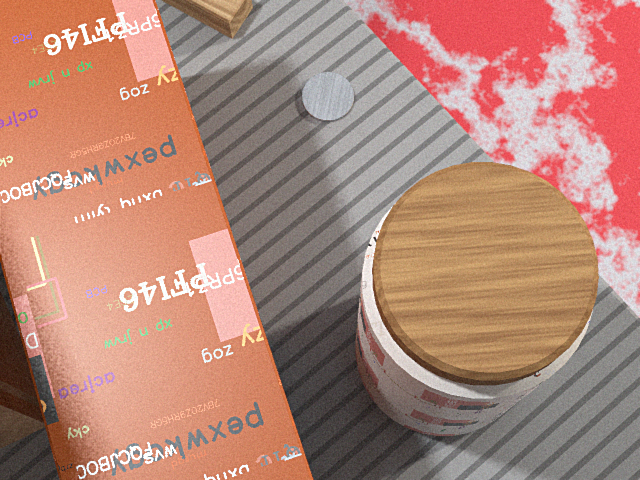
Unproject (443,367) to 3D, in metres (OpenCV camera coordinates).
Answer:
(0.035, 0.036, 0.320)

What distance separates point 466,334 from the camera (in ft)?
1.053

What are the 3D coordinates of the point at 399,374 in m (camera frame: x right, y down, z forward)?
(0.025, 0.042, 0.352)

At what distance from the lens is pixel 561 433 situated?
0.459 meters

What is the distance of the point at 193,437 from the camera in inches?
11.89

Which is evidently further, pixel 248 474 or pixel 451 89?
pixel 451 89

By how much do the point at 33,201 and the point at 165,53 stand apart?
0.057 metres

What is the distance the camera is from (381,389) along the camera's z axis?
411mm

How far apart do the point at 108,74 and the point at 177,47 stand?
0.589ft

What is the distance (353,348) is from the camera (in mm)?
469

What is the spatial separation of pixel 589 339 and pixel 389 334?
159 millimetres

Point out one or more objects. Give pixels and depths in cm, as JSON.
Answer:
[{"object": "jar", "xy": [472, 296], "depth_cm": 32.4}]

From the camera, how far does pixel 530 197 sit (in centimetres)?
33.1

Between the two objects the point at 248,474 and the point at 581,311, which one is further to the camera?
the point at 581,311

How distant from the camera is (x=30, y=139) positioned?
0.324 m

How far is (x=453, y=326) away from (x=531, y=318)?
2.2 centimetres

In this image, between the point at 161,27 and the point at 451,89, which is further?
the point at 451,89

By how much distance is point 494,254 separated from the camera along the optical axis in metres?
0.327
